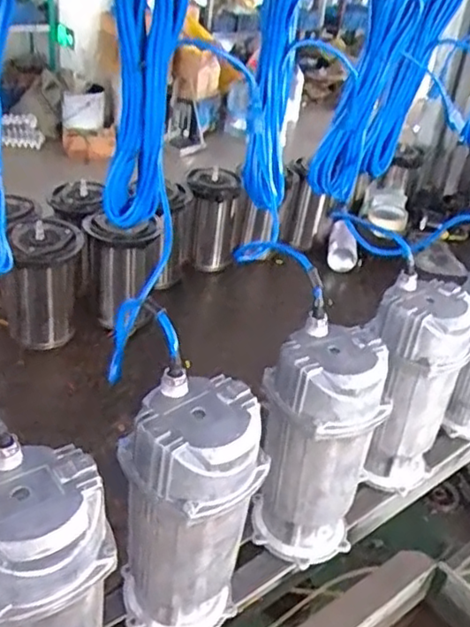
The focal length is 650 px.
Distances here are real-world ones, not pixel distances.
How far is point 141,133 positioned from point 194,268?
0.64m

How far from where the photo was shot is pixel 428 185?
188.3cm

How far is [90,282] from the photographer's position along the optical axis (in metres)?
1.19

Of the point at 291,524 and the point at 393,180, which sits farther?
the point at 393,180

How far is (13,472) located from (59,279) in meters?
0.61

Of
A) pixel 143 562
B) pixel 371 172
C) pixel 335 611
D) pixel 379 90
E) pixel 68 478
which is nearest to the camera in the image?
pixel 68 478

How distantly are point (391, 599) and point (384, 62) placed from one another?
2.627ft

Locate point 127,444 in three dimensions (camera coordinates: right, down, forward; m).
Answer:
(-0.107, 0.131, 0.646)

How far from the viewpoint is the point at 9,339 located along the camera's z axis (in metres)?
1.21

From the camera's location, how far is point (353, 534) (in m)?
0.93

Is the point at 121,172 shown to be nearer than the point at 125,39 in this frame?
No

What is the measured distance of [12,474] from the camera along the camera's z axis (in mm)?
536

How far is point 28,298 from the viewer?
113.9 centimetres

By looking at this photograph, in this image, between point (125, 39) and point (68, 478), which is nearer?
point (68, 478)

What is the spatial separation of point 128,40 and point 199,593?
0.63 metres

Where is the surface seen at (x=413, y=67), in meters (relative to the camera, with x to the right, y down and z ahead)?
(0.308, -0.426, 1.124)

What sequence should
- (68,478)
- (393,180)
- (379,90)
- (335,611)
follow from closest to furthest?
1. (68,478)
2. (335,611)
3. (379,90)
4. (393,180)

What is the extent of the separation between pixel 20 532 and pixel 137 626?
30.8 cm

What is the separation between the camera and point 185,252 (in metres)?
1.43

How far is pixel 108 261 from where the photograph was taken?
1167 millimetres

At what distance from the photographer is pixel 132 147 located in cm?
84.7

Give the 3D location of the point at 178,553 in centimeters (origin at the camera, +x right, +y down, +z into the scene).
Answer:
(-5.7, 23.7, 64.3)

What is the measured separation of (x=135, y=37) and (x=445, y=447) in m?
0.80
